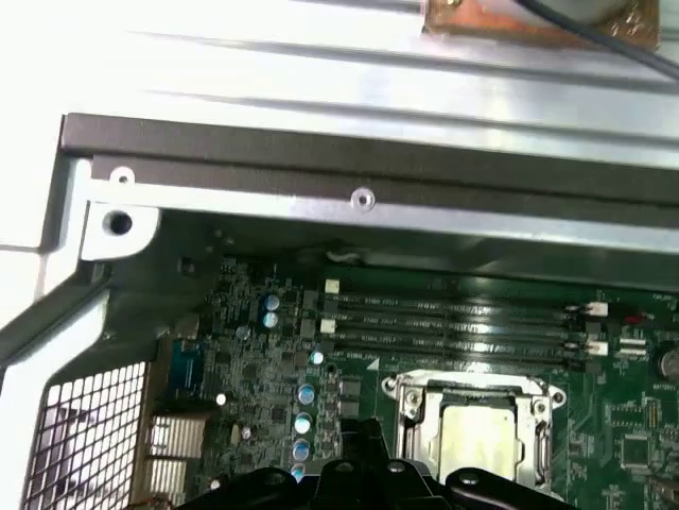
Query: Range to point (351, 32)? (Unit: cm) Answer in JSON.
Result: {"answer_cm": 27.7}
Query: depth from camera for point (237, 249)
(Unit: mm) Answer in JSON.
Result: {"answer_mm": 212}
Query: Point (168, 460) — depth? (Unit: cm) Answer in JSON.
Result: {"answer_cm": 19.3}
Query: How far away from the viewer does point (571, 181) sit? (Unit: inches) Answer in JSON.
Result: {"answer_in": 3.5}
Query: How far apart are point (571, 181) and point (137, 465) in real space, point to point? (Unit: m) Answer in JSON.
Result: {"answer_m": 0.201}
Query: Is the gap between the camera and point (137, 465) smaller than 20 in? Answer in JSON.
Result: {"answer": true}
